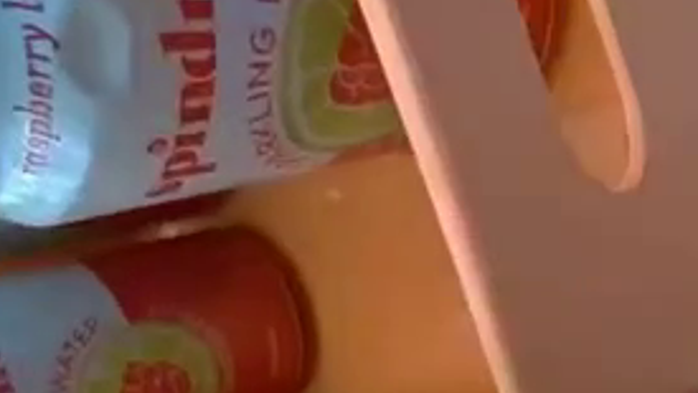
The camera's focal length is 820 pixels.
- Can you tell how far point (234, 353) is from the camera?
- 22 centimetres
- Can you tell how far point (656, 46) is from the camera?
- 11 centimetres
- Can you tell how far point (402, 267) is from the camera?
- 21 centimetres
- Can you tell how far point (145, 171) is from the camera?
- 13 centimetres
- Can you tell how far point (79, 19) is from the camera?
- 12 centimetres
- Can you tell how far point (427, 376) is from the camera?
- 21 centimetres
